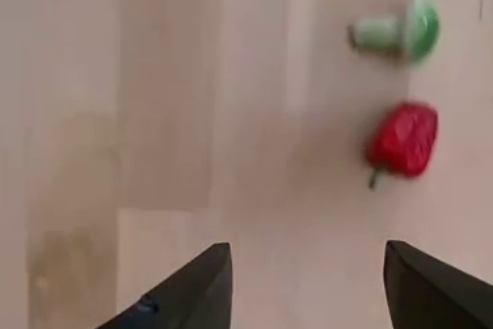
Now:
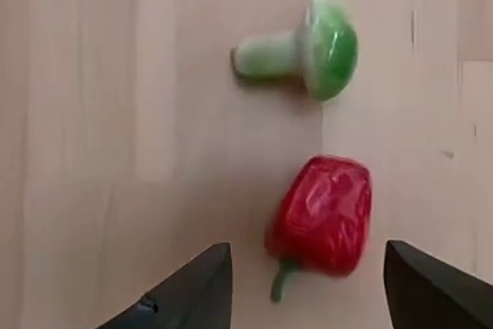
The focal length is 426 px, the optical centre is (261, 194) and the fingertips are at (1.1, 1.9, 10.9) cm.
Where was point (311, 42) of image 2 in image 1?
[409, 27]
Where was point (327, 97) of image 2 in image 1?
[415, 60]
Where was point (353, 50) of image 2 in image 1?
[436, 32]
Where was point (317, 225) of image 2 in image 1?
[402, 145]
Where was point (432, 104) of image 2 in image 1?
[488, 66]
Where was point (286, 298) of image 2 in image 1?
[379, 187]
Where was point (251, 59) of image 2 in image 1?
[365, 35]
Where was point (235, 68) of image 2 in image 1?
[353, 39]
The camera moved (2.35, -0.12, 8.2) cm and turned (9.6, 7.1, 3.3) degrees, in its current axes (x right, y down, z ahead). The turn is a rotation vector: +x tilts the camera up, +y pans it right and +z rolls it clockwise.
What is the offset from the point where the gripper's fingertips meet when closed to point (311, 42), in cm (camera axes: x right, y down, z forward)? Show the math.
Match in image 1: (409, 27)
Lens distortion: small
With the camera's turn undone = (409, 27) rotated by (-9.6, -7.1, -3.3) degrees = (339, 103)
Disparity in y = 103 - 42 = 61 px
Pixels from centre = 103 - 194 = -91 px
Depth = (focal length * move down - pixels from centre * move ahead) / disparity = (426 * (-0.12) - (-91) * 8.2) / 61 = (-51.12 - (-746.2)) / 61 = 695.08 / 61 = 11.4 cm
Right of the camera = (x - centre x) * depth / focal length = (311 - 261) * 11.4 / 426 = 1.3 cm
Down from the camera = (y - centre y) * depth / focal length = (42 - 194) * 11.4 / 426 = -4.1 cm
Offset = (right, down, depth) - fingertips = (1.3, -4.1, 11.4) - (1.1, 1.9, 10.9) = (0.2, -6.0, 0.5) cm
Between the fingers? no
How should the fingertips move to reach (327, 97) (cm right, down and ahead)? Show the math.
Match in image 1: (415, 60)
Lens distortion: small
With the camera's turn undone = (415, 60) rotated by (-9.6, -7.1, -3.3) degrees = (348, 132)
Disparity in y = 132 - 97 = 35 px
Pixels from centre = 132 - 194 = -62 px
Depth = (focal length * move down - pixels from centre * move ahead) / disparity = (426 * (-0.12) - (-62) * 8.2) / 35 = (-51.12 - (-508.4)) / 35 = 457.28 / 35 = 13.1 cm
Right of the camera = (x - centre x) * depth / focal length = (327 - 261) * 13.1 / 426 = 2.0 cm
Down from the camera = (y - centre y) * depth / focal length = (97 - 194) * 13.1 / 426 = -3.0 cm
Offset = (right, down, depth) - fingertips = (2.0, -3.0, 13.1) - (1.1, 1.9, 10.9) = (0.9, -4.9, 2.2) cm
Between the fingers? no
